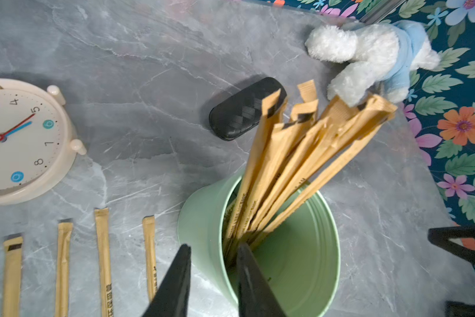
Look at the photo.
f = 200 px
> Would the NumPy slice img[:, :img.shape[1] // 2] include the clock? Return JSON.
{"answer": "yes"}
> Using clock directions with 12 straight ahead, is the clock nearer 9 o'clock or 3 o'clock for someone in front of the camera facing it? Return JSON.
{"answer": "3 o'clock"}
